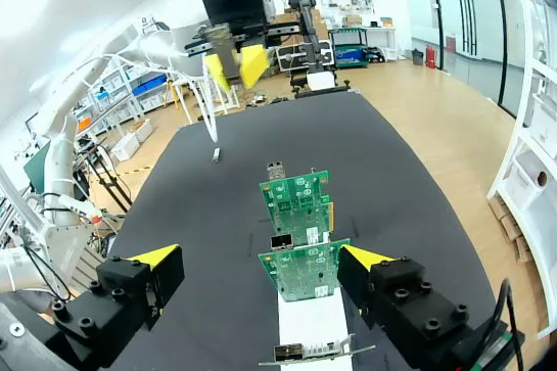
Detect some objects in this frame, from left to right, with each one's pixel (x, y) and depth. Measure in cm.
1. white storage bin: [128, 145]; 266.0 cm
2. white storage bin: [142, 133]; 296.0 cm
3. cardboard box: [290, 15]; 273.3 cm
4. green circuit board: [297, 206]; 22.2 cm
5. green circuit board: [302, 273]; 16.4 cm
6. cardboard box: [352, 20]; 299.6 cm
7. black trash can: [418, 56]; 289.4 cm
8. red fire extinguisher: [430, 51]; 264.3 cm

